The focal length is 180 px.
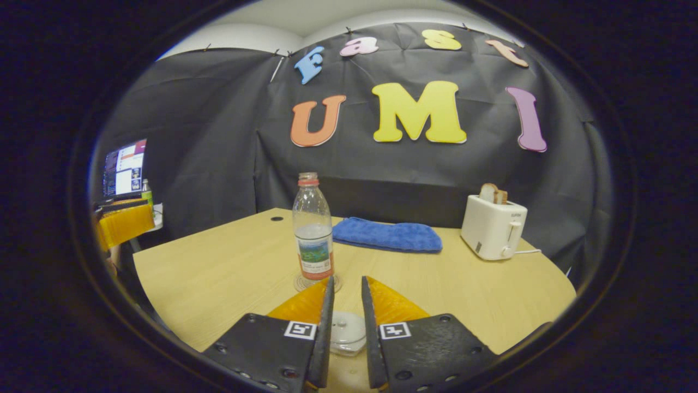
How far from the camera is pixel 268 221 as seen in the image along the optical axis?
0.745m

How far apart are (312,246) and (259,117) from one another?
3.564ft

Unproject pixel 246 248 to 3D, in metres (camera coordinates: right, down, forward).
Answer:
(-0.294, 0.118, 0.467)

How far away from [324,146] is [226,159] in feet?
1.910

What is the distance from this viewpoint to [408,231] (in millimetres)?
547

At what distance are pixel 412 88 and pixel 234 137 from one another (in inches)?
37.78

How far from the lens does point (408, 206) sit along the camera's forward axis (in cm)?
67.8

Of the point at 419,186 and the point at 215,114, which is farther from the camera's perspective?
the point at 215,114

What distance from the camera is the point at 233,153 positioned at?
82.9cm

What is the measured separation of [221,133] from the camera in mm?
783

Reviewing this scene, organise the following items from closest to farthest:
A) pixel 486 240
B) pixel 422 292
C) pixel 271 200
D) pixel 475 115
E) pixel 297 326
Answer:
pixel 297 326 < pixel 422 292 < pixel 486 240 < pixel 475 115 < pixel 271 200

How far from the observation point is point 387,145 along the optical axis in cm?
65.6

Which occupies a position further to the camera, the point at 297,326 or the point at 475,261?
the point at 475,261

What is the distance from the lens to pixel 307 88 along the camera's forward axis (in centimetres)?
78.9

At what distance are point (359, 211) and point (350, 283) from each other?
1.627 ft

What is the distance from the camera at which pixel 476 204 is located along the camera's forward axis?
16.98 inches

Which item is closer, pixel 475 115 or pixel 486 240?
pixel 486 240

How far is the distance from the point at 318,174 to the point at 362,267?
58.9cm

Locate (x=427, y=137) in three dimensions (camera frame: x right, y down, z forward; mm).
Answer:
(301, -317, 564)

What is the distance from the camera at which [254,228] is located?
25.46 inches

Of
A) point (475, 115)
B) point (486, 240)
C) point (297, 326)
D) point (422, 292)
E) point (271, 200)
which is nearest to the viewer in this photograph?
point (297, 326)

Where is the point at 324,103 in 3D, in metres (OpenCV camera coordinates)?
(-0.111, -0.642, 0.763)

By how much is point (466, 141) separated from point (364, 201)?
50.0 centimetres
